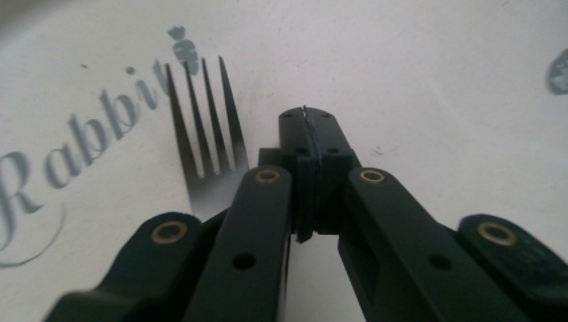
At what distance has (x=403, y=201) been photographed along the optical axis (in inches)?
2.79

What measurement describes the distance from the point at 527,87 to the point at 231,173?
0.154 meters

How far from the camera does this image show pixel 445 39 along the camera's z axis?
0.453 feet

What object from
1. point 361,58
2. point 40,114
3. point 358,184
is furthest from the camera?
point 361,58

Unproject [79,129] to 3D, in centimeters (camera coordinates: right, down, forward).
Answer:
(-7.1, -1.1, 10.0)

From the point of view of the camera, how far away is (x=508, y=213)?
0.137 metres

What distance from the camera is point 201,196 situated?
0.107 m

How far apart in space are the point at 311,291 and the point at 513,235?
0.073 m

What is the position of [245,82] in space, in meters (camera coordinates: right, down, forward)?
(-0.015, -0.031, 0.115)

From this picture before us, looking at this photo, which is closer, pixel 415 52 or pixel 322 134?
pixel 322 134

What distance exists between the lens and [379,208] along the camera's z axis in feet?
0.224

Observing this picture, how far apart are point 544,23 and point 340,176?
0.159 metres

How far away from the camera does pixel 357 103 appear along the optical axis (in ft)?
0.409

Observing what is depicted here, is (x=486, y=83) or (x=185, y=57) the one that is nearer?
(x=185, y=57)

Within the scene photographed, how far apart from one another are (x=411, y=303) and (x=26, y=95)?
0.128 meters

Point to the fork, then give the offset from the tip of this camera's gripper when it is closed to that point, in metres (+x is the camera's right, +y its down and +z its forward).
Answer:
(204, 134), offset (-0.035, -0.005, 0.002)

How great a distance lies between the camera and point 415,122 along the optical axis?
0.130 metres

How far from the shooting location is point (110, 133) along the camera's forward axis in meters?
0.102
